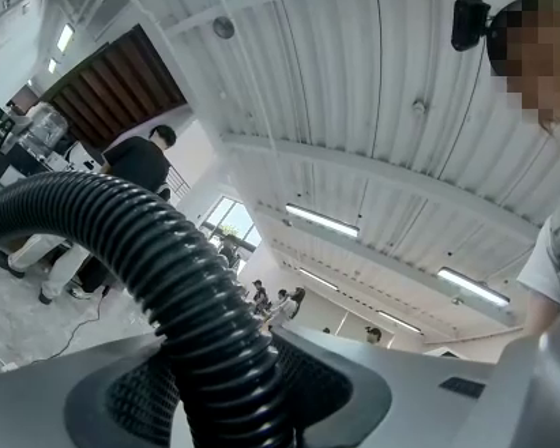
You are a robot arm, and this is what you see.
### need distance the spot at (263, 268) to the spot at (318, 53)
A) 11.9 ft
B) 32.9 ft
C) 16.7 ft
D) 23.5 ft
C)

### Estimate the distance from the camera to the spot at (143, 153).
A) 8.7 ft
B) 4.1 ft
B)

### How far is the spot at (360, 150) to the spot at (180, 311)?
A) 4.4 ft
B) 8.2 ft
B)

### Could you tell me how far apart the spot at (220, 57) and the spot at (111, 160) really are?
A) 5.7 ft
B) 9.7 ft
A)

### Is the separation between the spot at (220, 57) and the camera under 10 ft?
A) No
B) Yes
B)

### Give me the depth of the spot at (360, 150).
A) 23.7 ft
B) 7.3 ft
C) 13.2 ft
B)

